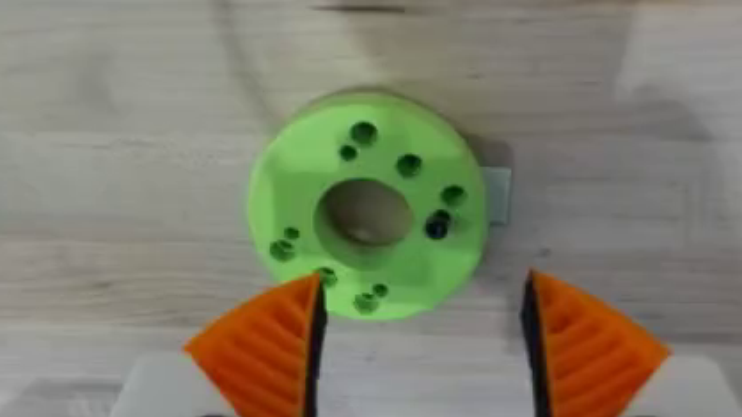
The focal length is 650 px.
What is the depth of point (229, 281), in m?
0.28
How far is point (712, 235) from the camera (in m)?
0.25
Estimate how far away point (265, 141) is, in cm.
24.6
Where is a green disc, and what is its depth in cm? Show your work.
Location: (366, 142)
Edges: (249, 205), (485, 205)
Apparent size = 485 - 249 = 236 px
True size ≈ 8.6 cm
Distance from the camera = focal length · true size / apparent size = 650 · 8.6 / 236 = 23.7 cm
